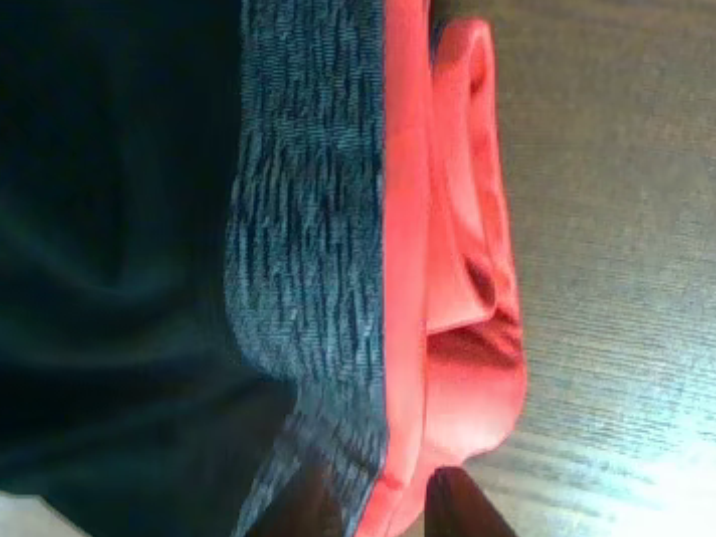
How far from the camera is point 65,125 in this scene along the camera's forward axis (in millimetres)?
202

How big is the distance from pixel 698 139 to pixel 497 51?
0.065m

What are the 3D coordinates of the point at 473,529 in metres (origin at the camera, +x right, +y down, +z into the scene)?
(0.013, 0.028, 0.071)

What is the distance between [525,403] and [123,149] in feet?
0.509

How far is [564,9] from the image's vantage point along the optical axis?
0.611 feet

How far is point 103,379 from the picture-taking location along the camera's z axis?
227 mm

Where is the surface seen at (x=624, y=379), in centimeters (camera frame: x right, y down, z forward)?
(9.0, 3.7, 21.7)

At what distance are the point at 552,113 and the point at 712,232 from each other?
0.203 feet

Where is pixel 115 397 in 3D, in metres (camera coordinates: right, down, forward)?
(-0.083, 0.044, 0.228)

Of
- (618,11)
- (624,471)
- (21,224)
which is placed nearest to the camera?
(618,11)

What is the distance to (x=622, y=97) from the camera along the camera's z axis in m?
0.190

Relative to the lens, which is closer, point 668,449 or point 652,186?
point 652,186

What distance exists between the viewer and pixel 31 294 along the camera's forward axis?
0.218 m

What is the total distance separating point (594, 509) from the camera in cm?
23.4

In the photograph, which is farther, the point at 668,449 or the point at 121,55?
the point at 668,449

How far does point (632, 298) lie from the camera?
20.8 centimetres

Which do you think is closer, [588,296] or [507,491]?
[588,296]

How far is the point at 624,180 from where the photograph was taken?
0.197 m

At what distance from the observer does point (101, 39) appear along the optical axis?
0.197 m

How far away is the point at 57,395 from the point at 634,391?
199 mm

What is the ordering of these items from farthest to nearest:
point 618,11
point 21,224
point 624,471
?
1. point 624,471
2. point 21,224
3. point 618,11

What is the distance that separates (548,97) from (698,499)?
0.150 m

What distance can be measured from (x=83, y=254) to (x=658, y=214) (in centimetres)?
17.7
